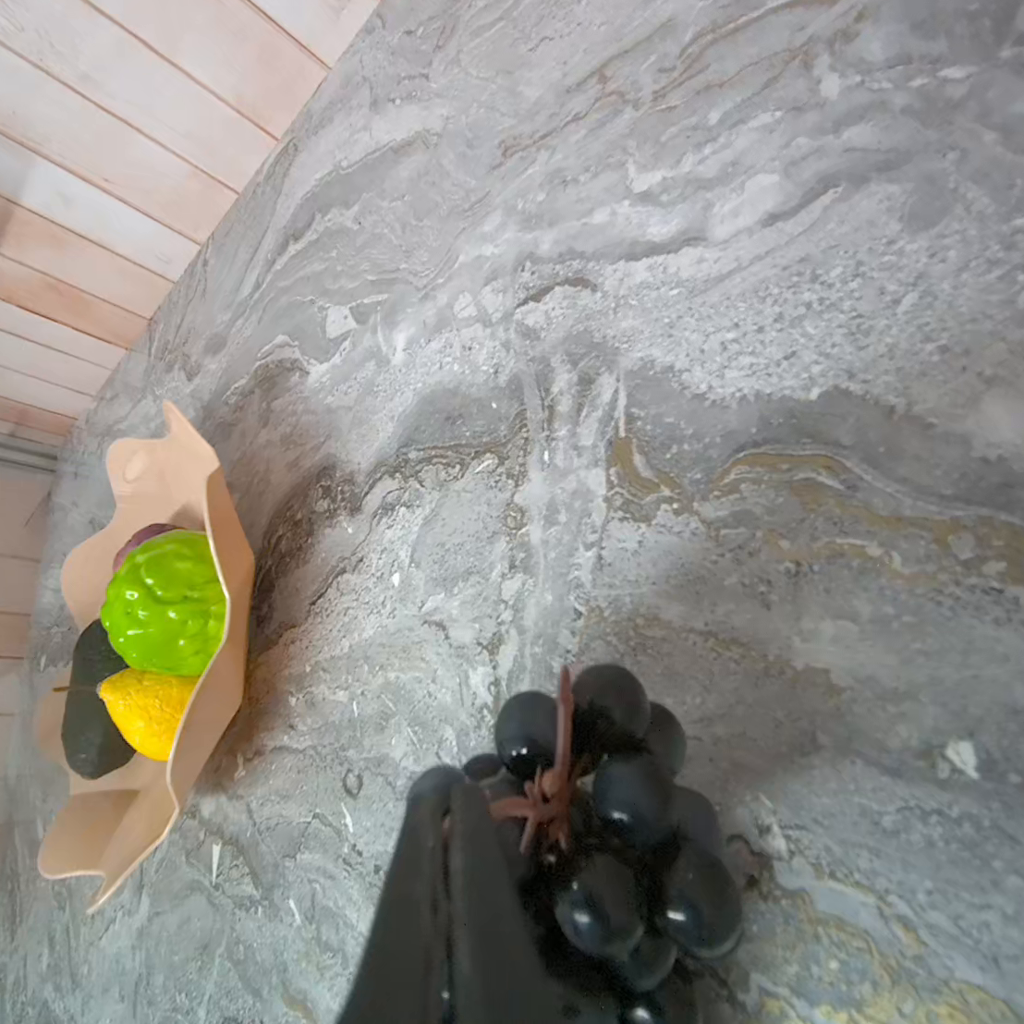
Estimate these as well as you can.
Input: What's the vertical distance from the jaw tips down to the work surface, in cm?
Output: 10.9 centimeters.
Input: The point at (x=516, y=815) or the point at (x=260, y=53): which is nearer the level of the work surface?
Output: The point at (x=260, y=53).
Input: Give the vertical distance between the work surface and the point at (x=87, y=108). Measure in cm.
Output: 11.9 centimeters.
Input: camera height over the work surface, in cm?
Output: 18.1 centimeters.
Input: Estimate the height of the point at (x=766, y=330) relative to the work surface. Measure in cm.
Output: 0.0 centimeters.
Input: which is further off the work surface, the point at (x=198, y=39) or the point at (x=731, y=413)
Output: The point at (x=198, y=39).
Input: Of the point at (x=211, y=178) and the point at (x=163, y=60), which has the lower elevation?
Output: The point at (x=211, y=178).
